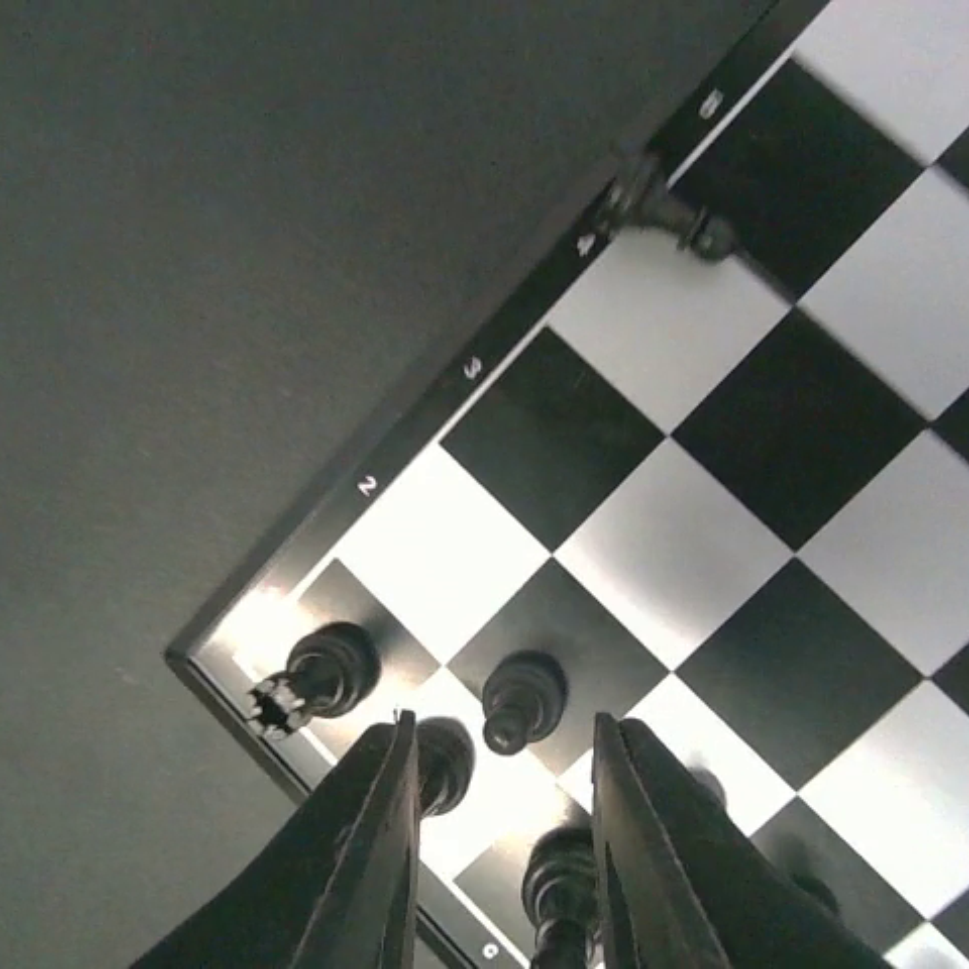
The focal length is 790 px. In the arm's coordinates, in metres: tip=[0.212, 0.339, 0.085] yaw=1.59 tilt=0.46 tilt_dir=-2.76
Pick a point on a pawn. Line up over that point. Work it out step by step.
Pawn: pixel (523, 695)
Spot straight below the gripper: (556, 651)
Offset right in the picture ≈ -0.005 m
Offset up in the picture ≈ -0.007 m
Picture right, in the arm's axes = (cos(yaw), sin(yaw)) = (cos(1.59), sin(1.59)) = (-0.019, 1.000)
Picture up, in the arm's axes = (-sin(yaw), cos(yaw)) = (-1.000, -0.019)
Move = offset right × picture right + offset up × picture up = -0.005 × (-0.019, 1.000) + (-0.007) × (-1.000, -0.019) = (0.007, -0.005) m
Goal = tip + move = (0.212, 0.339) + (0.007, -0.005) = (0.219, 0.334) m
Length of the move = √(0.007² + (-0.005)²) = 0.009 m
Lined up to begin with (within 0.02 m)? 0.009 < 0.02, so yes
